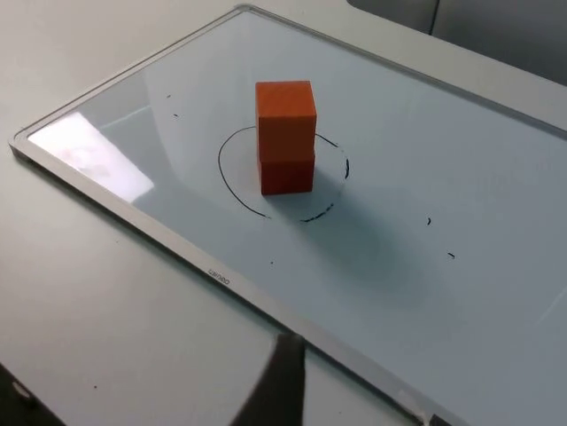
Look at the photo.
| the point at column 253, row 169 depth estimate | 543 mm. |
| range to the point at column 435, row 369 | 411 mm. |
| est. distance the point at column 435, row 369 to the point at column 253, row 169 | 257 mm. |
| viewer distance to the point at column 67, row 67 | 667 mm. |
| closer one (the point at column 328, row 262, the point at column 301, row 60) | The point at column 328, row 262. |
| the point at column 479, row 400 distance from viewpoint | 396 mm. |
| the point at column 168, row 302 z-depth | 448 mm. |
